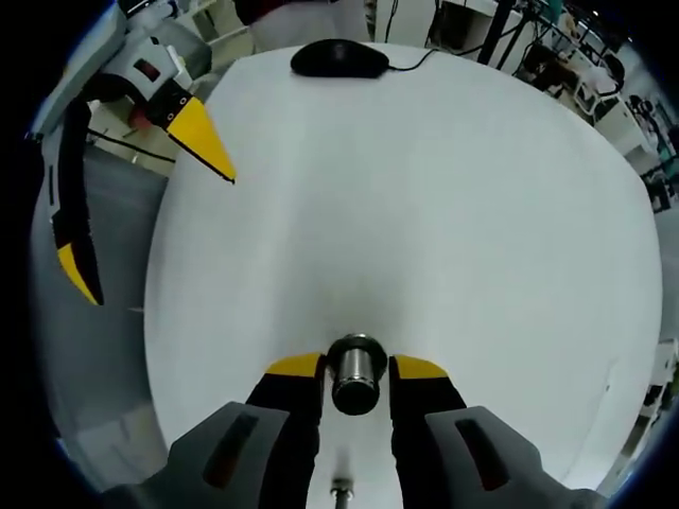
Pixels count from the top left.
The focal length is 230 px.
- camera depth of the surface at (528, 183) (centimeters): 15.9
- far object the bolt at (355, 373) vs the surface at (195, 374): surface at (195, 374)
- the surface at (278, 350) range from camera (centimeters): 14.3
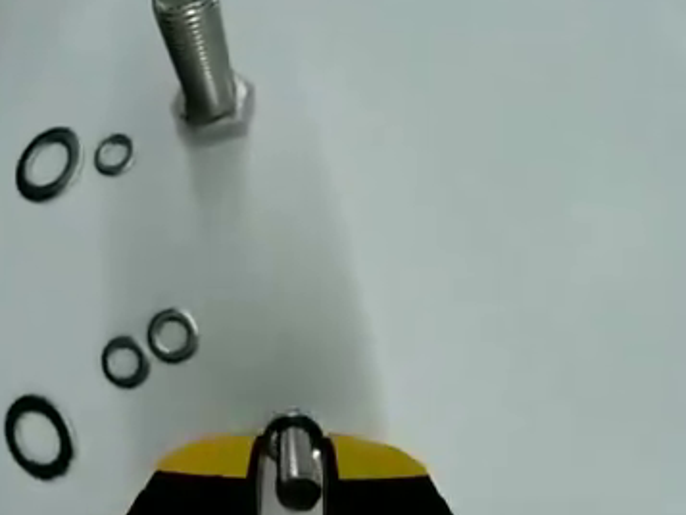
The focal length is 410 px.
- camera depth of the table at (512, 173) (centimeters): 16.5
- far object the surface at (318, 419) vs the surface at (446, 241): surface at (446, 241)
- the surface at (66, 473) range from camera (centimeters): 11.2
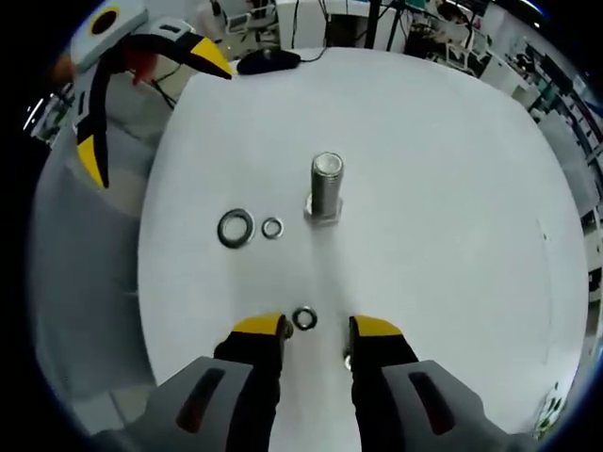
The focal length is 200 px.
- camera depth of the white desk at (443, 151) (centimeters): 19.6
- far object the surface at (343, 345) vs the surface at (188, 111): surface at (188, 111)
- the surface at (154, 268) range from camera (centimeters): 15.8
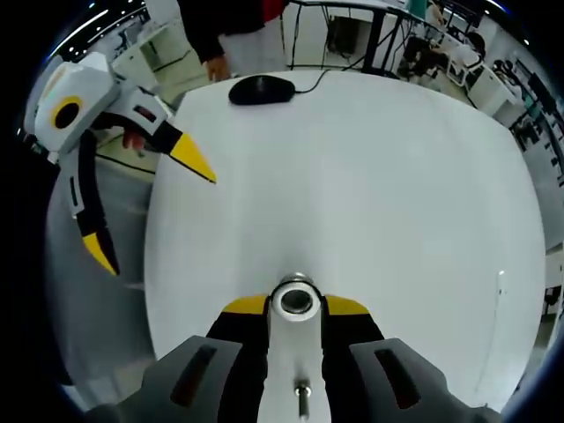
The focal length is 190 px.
- camera depth of the surface at (218, 293) (centimeters): 18.6
- far object the large washer at (295, 300) vs the surface at (282, 333): surface at (282, 333)
- the surface at (188, 194) range from camera (centimeters): 22.5
